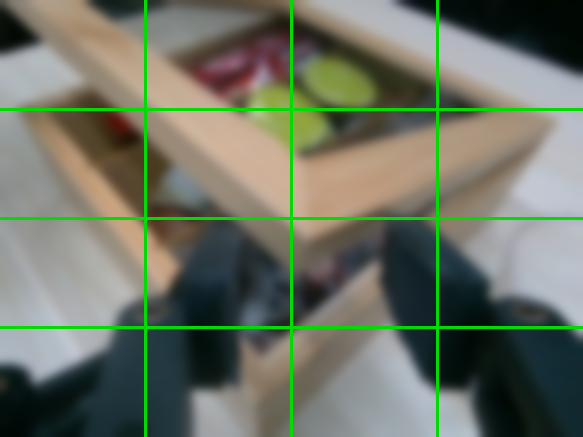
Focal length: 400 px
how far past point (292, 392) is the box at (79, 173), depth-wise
The box at (79, 173) is 3.8 cm farther back.

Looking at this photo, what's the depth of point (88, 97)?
It's about 25.1 cm away.

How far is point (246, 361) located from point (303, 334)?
I get 2.3 cm.

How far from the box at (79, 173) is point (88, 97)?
It comes to 7.7 cm.

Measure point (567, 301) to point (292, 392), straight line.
Roughly 14.3 cm in a straight line.

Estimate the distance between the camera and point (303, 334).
Depth: 15.0 cm.

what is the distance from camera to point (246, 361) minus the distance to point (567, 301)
Approximately -5.5 cm.

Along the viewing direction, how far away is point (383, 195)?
Estimated at 12.0 cm.

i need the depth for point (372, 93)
I'd estimate 27.4 cm.

